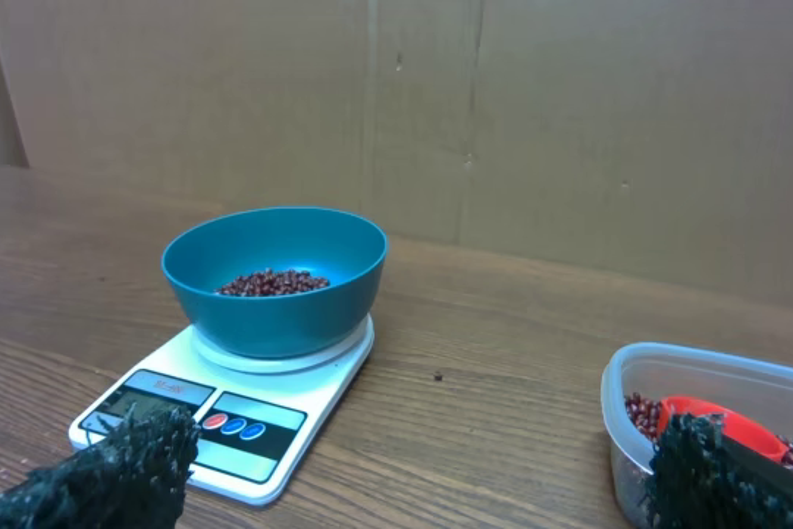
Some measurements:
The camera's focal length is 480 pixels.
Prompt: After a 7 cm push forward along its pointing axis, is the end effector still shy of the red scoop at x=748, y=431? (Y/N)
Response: Y

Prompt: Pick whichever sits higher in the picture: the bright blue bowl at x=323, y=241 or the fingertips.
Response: the bright blue bowl at x=323, y=241

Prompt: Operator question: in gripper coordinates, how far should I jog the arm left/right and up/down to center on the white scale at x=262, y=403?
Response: left: 11.7 cm, down: 15.4 cm

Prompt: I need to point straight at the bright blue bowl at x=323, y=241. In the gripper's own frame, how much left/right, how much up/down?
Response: left: 10.1 cm, down: 9.7 cm

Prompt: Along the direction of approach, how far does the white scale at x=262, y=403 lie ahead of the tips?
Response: approx. 18.6 cm

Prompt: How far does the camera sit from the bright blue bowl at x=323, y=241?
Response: approx. 44.7 cm

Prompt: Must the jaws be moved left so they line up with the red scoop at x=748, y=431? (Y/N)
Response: N

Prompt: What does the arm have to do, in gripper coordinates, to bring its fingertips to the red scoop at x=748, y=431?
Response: right: 19.5 cm, down: 14.3 cm, forward: 15.0 cm

